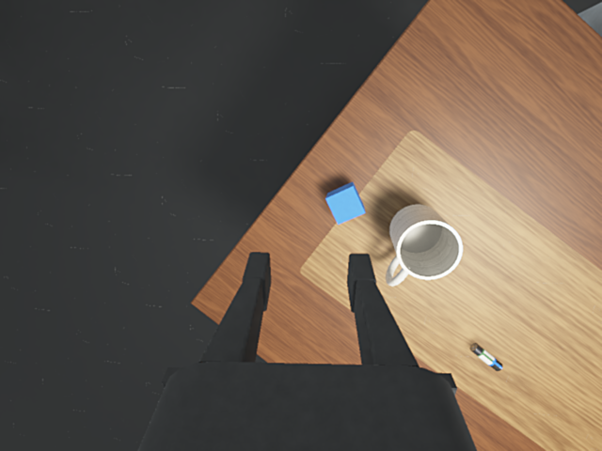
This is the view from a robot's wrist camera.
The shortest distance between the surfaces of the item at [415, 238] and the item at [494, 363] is 16.1 centimetres.
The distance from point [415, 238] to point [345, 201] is 11.8 centimetres.
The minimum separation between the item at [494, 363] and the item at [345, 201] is 26.5 centimetres.
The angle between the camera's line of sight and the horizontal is 72°.
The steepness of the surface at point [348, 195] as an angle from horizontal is 1°.
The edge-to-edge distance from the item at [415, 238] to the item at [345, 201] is 4.3 centimetres.
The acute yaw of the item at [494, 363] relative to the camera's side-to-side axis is 38°.
